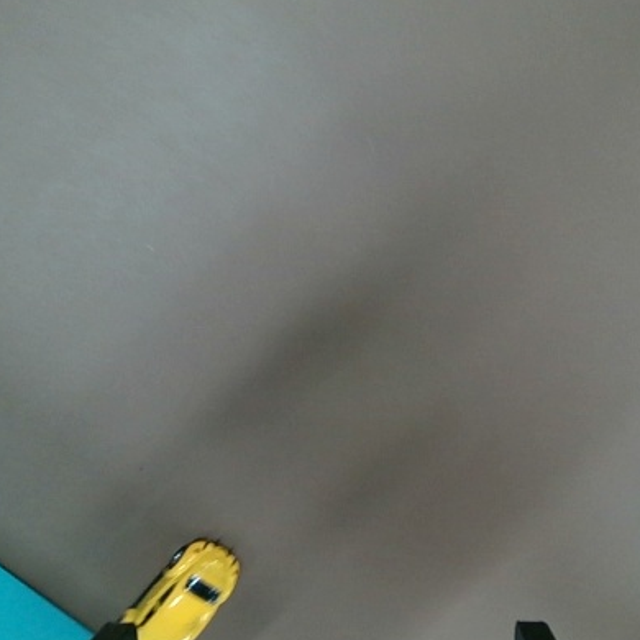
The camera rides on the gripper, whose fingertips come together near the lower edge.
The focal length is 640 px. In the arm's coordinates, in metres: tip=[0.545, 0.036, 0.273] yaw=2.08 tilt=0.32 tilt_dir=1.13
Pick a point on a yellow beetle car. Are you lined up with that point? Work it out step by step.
Yellow beetle car: pixel (171, 614)
Spot straight below the gripper: (272, 350)
Error right in the image ~ -0.081 m
Error up in the image ~ -0.170 m
Image right, in the arm's axes = (cos(yaw), sin(yaw)) = (cos(2.08), sin(2.08)) = (-0.487, 0.873)
Image up, in the arm's axes = (-sin(yaw), cos(yaw)) = (-0.873, -0.487)
Move = error right * image right + error up * image up = -0.081 * (-0.487, 0.873) + (-0.170) * (-0.873, -0.487) = (0.188, 0.012) m
Target = tip + move = (0.545, 0.036) + (0.188, 0.012) = (0.733, 0.048) m
Distance to move = sqrt(0.188**2 + 0.012**2) = 0.188 m
Lined up (within 0.02 m)? 0.188 >= 0.02, so no
